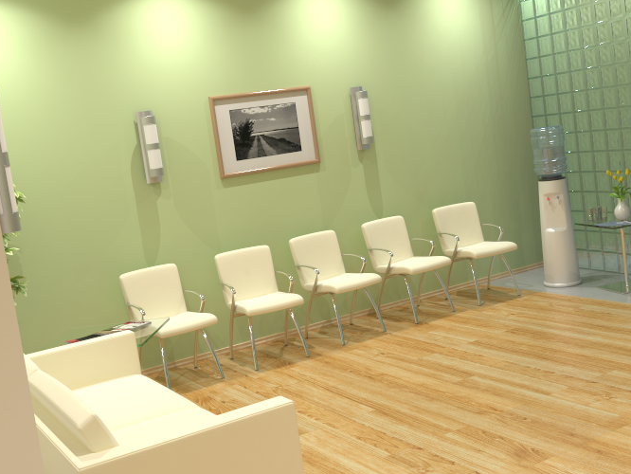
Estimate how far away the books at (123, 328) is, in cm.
577.7
